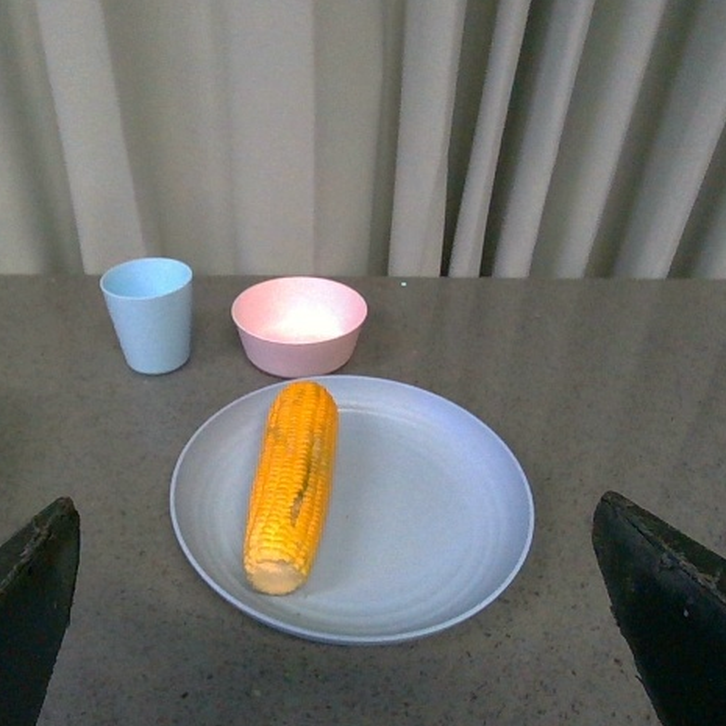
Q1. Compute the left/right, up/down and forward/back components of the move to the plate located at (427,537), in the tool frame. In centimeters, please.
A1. 8.1 cm to the right, 21.4 cm down, 20.9 cm forward

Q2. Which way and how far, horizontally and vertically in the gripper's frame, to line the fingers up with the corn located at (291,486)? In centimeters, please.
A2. 0.4 cm to the left, 17.1 cm down

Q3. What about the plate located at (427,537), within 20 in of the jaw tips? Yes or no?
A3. yes

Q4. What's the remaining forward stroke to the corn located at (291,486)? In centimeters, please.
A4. 20.7 cm

